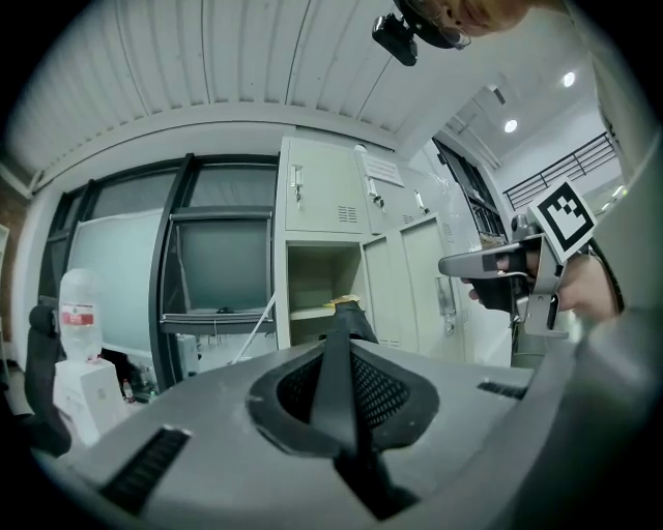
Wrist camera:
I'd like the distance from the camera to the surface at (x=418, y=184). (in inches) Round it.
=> 28
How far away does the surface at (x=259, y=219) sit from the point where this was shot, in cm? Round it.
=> 117
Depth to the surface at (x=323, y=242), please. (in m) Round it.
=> 0.48
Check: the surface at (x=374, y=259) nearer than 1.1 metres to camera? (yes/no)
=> Yes
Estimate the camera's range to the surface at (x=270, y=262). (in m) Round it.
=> 1.19
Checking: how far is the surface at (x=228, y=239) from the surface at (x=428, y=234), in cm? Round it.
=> 132
